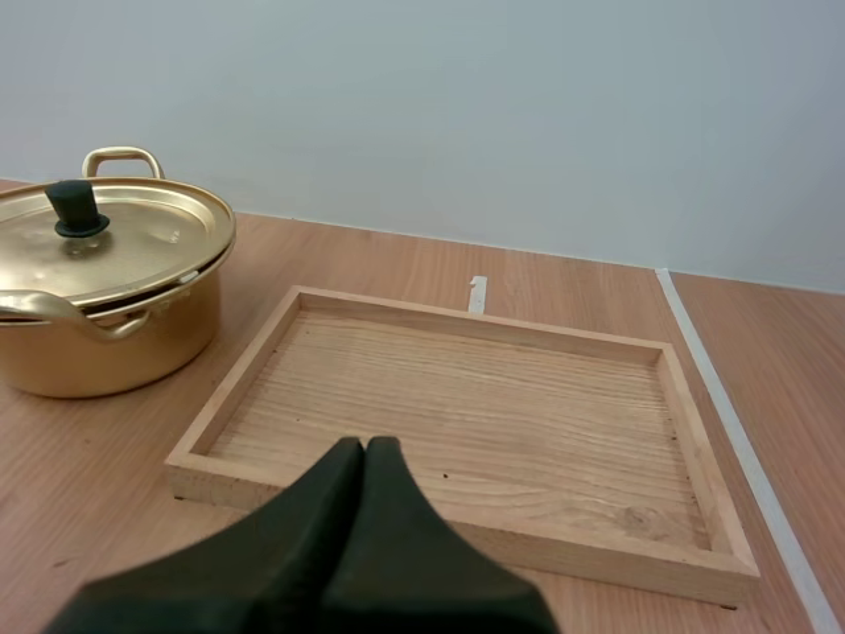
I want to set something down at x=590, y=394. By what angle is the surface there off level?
1°.
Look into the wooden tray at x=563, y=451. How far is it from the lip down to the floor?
16 mm.
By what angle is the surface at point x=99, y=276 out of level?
4°.
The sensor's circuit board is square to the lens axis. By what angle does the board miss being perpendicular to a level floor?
35°.
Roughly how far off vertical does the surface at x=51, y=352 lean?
16°.
